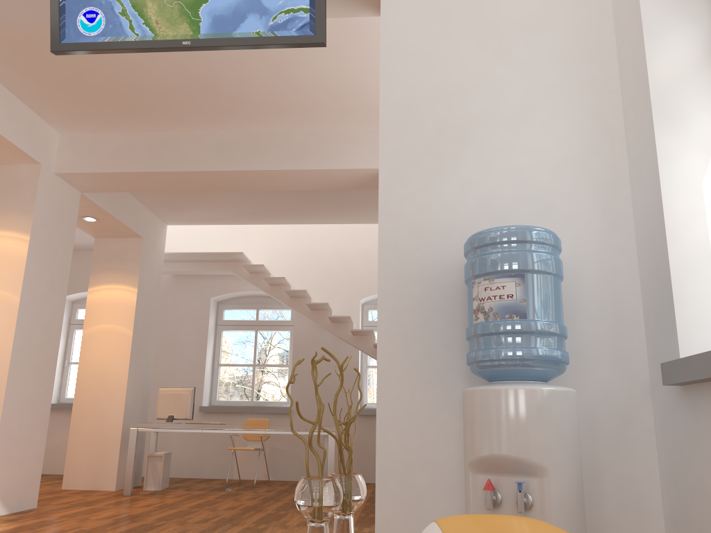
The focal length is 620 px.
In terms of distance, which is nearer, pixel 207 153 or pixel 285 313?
pixel 207 153

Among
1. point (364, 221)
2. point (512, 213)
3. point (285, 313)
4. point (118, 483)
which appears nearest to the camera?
point (512, 213)

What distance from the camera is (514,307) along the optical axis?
2.21 meters

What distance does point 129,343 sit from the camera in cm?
737

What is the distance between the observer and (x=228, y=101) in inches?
205

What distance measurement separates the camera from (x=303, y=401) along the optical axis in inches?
352

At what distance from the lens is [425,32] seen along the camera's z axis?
3.02m

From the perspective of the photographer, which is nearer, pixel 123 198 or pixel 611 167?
pixel 611 167

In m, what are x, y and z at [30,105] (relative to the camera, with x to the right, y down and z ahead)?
(-2.82, -1.39, 5.34)

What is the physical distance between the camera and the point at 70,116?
5518mm

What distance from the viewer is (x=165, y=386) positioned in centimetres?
915

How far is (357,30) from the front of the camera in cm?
423

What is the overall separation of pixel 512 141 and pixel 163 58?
9.71ft

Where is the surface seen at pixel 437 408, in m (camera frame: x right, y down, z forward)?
(0.34, 0.59, 2.56)

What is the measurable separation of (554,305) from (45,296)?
16.1 ft

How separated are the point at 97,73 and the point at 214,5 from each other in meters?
2.25

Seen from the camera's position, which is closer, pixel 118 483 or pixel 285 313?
pixel 118 483

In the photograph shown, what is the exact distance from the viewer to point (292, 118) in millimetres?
5461

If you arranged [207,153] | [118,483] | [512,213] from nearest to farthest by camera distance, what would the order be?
[512,213], [207,153], [118,483]

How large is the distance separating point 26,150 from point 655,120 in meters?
4.97

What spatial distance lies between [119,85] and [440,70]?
3120 millimetres

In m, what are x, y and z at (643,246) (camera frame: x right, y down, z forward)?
(1.21, -0.09, 2.59)

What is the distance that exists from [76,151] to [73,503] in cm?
332
